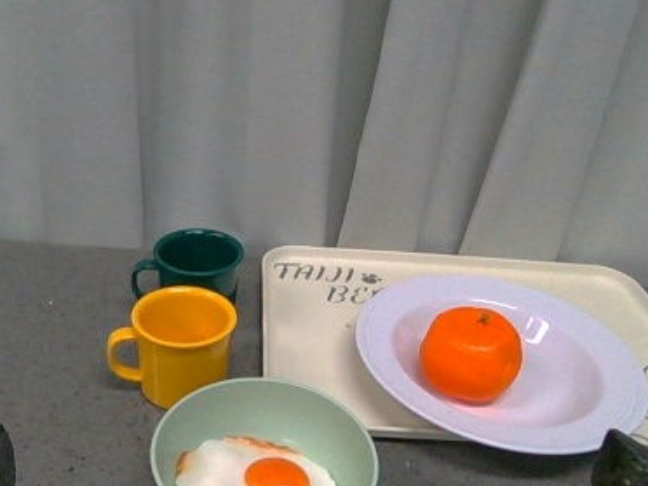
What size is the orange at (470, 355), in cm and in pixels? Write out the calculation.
Physical size ≈ 7.3 cm
Opposite edges: (420, 355), (521, 355)
Apparent size = 521 - 420 = 101 px
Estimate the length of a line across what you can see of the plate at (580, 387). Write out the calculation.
Physical size ≈ 22.5 cm
Opposite edges: (358, 323), (646, 405)
Apparent size = sqrt((646 - 358)^2 + (405 - 323)^2) = 299 px
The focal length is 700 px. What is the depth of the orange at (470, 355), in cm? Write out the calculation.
Distance from the camera = focal length * physical size / apparent size = 700 * 7.3 / 101 = 50.6 cm
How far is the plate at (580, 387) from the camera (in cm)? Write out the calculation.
Distance from the camera = focal length * physical size / apparent size = 700 * 22.5 / 299 = 52.7 cm
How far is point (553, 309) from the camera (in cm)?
63.1
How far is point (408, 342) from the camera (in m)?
0.582
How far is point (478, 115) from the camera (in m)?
0.644
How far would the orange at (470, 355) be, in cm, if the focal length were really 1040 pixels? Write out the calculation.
Distance from the camera = focal length * physical size / apparent size = 1040 * 7.3 / 101 = 75.2 cm
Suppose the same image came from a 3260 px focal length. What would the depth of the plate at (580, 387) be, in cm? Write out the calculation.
Distance from the camera = focal length * physical size / apparent size = 3260 * 22.5 / 299 = 245.3 cm
